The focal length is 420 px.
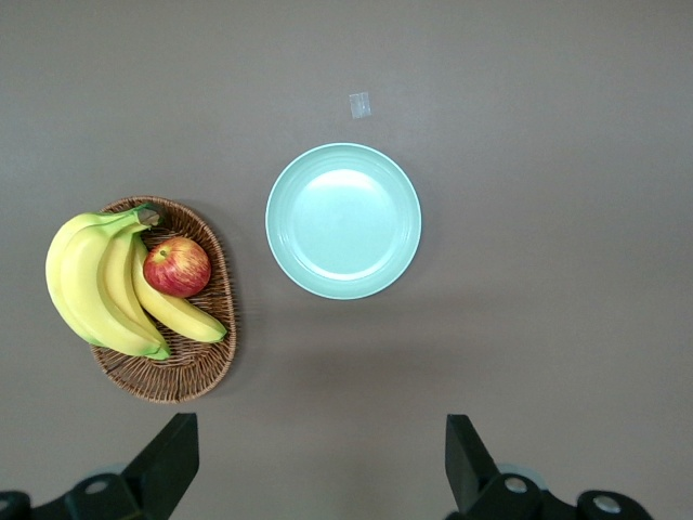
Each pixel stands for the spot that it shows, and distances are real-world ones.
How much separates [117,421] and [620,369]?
719 mm

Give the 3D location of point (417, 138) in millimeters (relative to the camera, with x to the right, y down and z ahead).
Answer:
(87, -162, 538)

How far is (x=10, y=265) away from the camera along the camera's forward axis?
0.589 meters

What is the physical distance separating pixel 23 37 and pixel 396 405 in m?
0.699

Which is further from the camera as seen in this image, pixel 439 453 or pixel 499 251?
pixel 439 453

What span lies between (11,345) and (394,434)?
57.1 cm

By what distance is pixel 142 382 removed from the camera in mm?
579

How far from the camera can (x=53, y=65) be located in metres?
0.548

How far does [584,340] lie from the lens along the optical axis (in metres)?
0.563

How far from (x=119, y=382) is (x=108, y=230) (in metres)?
0.229

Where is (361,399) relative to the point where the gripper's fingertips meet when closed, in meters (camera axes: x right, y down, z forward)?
(0.026, 0.127, 0.425)

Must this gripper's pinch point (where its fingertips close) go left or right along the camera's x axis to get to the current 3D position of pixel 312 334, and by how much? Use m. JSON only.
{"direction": "left", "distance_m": 0.041}

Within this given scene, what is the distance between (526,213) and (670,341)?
262 millimetres

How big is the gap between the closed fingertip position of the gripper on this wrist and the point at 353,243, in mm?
402

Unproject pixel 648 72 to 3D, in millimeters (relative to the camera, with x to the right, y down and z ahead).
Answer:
(368, -238, 513)

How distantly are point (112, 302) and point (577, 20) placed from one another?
25.94 inches

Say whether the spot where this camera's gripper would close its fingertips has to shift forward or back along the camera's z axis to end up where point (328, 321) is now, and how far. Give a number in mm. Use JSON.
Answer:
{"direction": "forward", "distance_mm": 413}

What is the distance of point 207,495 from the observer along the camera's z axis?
623 mm

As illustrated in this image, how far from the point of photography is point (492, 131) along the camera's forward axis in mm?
532

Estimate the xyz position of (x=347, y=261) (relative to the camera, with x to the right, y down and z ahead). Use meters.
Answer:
(-0.004, -0.004, 0.558)

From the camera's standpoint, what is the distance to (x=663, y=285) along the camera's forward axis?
548mm

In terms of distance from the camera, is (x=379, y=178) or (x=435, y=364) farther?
(x=435, y=364)

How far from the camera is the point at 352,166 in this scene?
0.542m

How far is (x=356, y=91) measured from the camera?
1.751 feet
